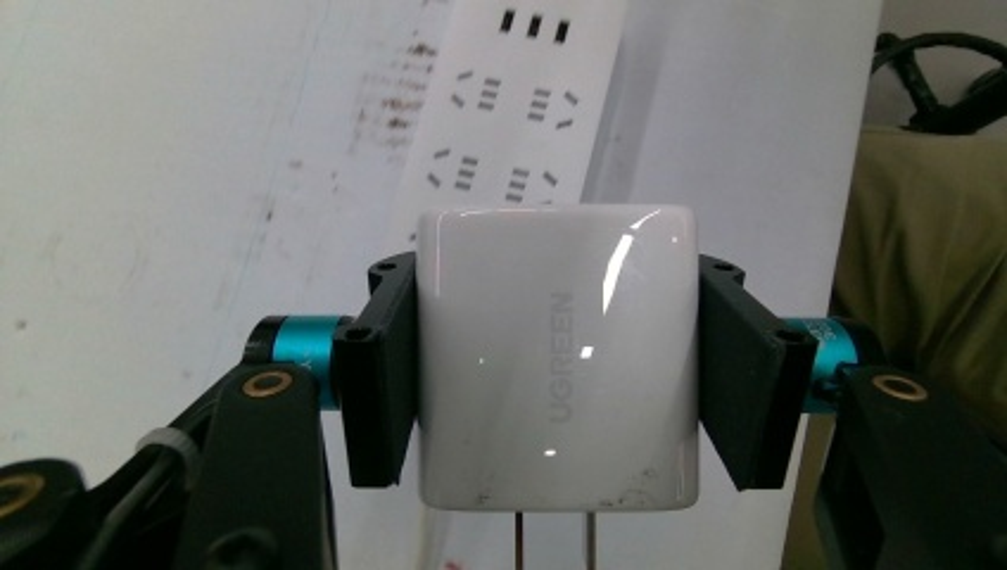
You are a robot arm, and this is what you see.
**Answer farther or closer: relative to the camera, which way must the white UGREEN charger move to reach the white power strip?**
farther

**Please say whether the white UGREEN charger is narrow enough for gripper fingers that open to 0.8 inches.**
no

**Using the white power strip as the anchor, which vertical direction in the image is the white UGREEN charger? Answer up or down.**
down

